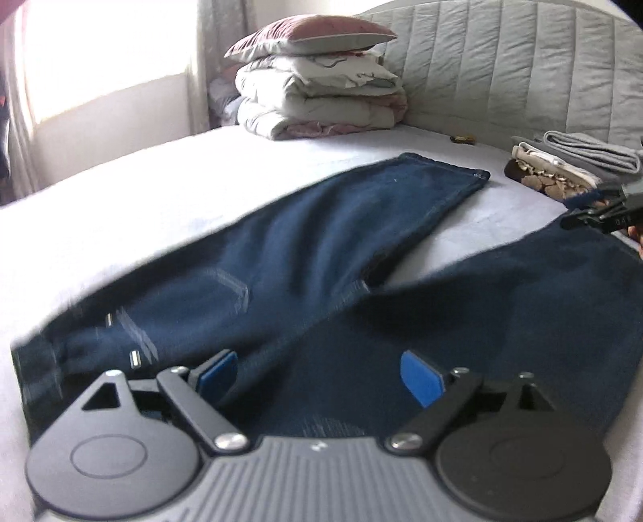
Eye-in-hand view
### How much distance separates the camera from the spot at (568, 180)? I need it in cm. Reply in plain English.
Around 41.2 cm.

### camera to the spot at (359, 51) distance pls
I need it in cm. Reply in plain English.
Somewhere near 80.5 cm.

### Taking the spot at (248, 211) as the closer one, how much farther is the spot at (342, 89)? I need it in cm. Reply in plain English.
I'd say 37.9 cm.

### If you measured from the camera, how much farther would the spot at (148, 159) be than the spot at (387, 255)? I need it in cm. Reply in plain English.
About 64.1 cm further away.

